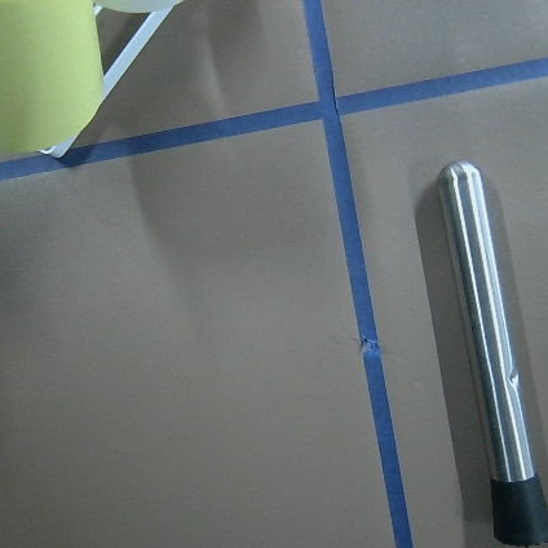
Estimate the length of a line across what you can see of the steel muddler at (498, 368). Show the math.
Actual span ≈ 20.6 cm
Edges: (466, 163), (526, 546)
Span in pixels = √((526 - 466)² + (546 - 163)²) = 388 px
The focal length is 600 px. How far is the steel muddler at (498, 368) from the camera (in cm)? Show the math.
Distance from the camera = focal length · actual span / span in pixels = 600 · 20.6 / 388 = 31.9 cm
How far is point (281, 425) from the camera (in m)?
0.344
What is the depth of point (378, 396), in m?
0.341
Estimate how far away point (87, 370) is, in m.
0.345
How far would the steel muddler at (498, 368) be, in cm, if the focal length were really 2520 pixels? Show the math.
Distance from the camera = focal length · actual span / span in pixels = 2520 · 20.6 / 388 = 133.8 cm
